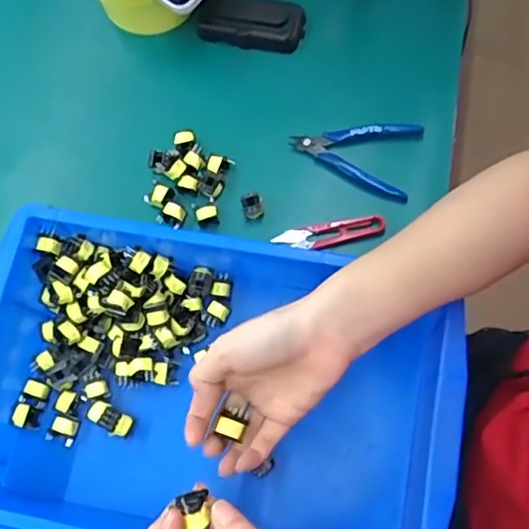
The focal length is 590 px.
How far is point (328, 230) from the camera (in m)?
0.535
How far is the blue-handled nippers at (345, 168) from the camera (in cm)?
56.6
